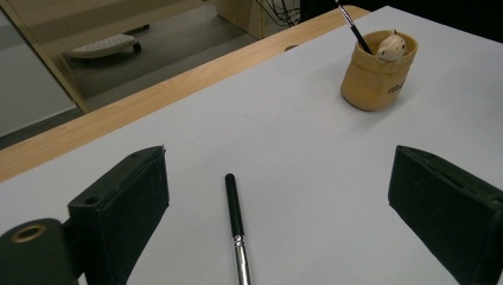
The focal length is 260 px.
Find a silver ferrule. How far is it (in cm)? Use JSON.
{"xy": [240, 248], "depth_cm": 23.5}
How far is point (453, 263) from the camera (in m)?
0.066
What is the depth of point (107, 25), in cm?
120.0
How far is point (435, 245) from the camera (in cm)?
7.1
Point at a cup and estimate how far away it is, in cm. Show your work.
Position in the image: (374, 77)
Edge pixels: (351, 59), (404, 79)
Apparent size = √((404 − 351)² + (79 − 59)²) = 57 px
Physical size ≈ 7.1 cm
Depth = focal length × physical size ÷ apparent size = 260 × 7.1 ÷ 57 = 32.4 cm
